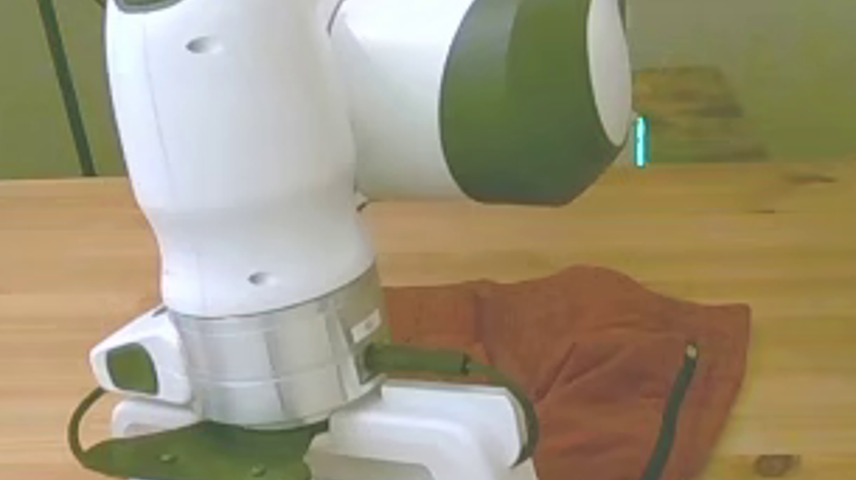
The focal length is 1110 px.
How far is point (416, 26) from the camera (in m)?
0.45
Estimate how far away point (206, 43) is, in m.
0.38
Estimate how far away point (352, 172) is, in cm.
43.2
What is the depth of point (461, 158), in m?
0.44
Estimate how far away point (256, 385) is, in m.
0.42
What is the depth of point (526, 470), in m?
0.44
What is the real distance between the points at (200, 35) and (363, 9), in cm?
10.0
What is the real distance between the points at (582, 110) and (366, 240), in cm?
9.8
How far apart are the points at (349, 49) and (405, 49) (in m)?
0.03
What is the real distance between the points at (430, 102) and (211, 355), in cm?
13.0
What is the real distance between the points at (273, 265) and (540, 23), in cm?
13.6
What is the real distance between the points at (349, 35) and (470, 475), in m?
0.18
